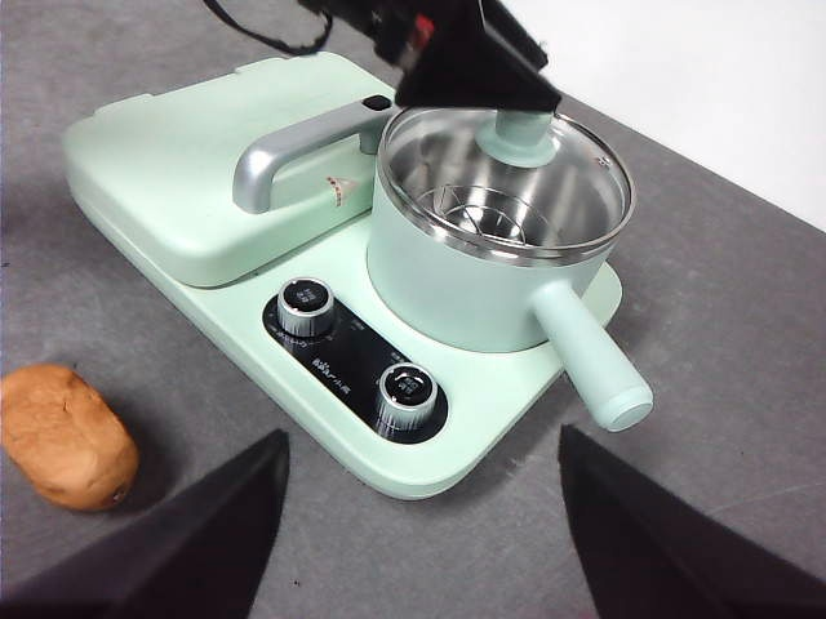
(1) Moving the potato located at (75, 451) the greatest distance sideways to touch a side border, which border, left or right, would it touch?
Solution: right
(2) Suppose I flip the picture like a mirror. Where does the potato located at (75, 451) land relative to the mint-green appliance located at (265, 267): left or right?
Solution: right
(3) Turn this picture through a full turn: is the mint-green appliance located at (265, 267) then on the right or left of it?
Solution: left
